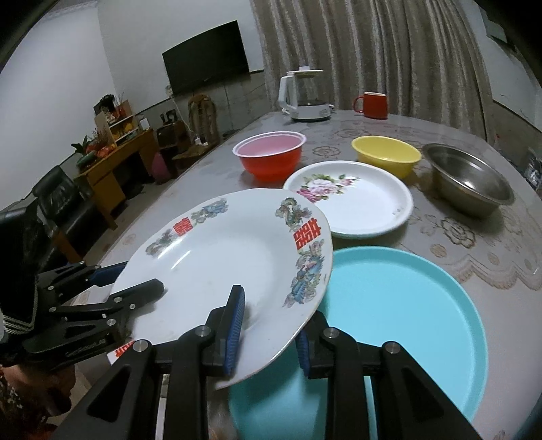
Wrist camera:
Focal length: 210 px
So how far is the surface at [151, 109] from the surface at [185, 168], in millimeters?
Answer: 1185 millimeters
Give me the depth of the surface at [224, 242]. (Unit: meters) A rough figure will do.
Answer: 0.18 meters
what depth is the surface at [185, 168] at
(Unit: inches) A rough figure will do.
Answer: 79 inches
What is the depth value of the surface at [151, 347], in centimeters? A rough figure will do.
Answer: 6 centimeters
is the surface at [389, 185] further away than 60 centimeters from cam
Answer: nope
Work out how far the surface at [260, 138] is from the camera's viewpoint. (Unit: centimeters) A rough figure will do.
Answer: 34 centimeters
